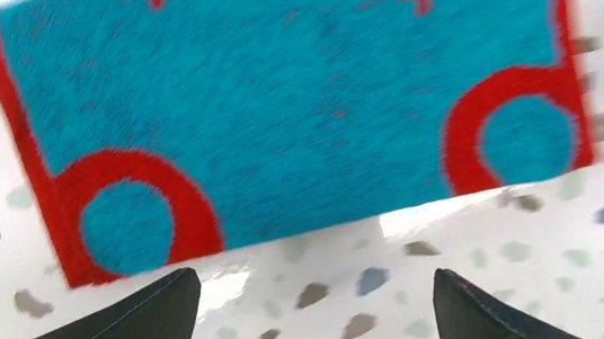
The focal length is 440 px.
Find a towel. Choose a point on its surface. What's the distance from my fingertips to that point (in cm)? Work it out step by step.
Where the fingertips would meet: at (314, 279), depth ~ 14.8 cm
Towel: at (242, 95), depth ~ 19.8 cm
Forward = object depth - fingertip depth = 19.8 - 14.8 = 5.0 cm
Right of the fingertips ~ -3.5 cm
Down from the fingertips ~ -7.5 cm
Distance = sqrt(forward**2 + right**2 + down**2) = sqrt(5.0**2 + (-3.5)**2 + (-7.5)**2) = 9.7 cm
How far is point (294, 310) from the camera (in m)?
0.231
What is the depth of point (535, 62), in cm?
20.3
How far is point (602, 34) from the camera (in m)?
0.219
